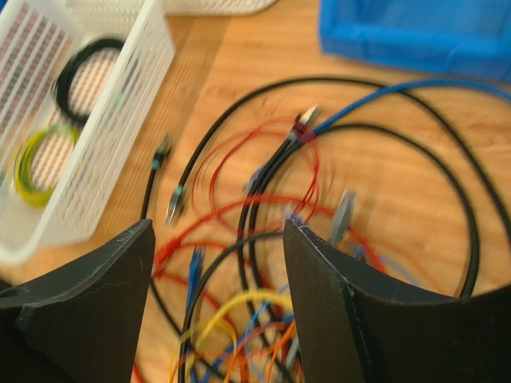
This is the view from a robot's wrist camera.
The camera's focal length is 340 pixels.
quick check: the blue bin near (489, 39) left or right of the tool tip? right
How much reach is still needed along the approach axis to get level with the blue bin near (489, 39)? 6.6 in
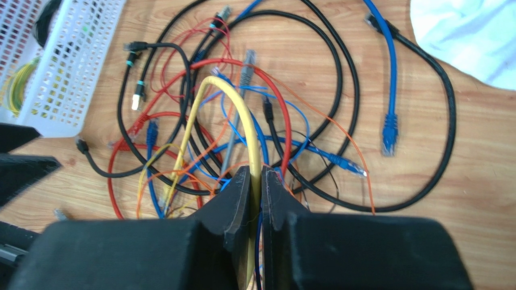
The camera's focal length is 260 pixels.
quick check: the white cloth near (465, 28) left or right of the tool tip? right
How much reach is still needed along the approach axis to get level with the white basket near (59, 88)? 7.8 in
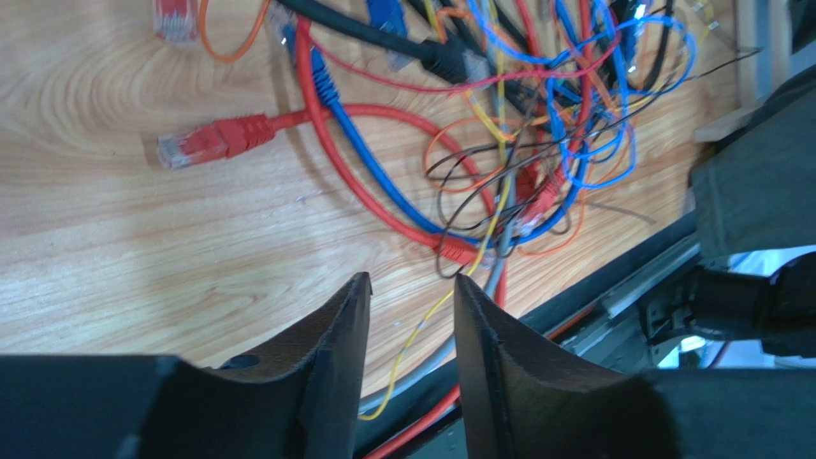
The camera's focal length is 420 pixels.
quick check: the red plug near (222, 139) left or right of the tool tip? left
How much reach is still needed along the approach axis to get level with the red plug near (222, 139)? 1.9 in
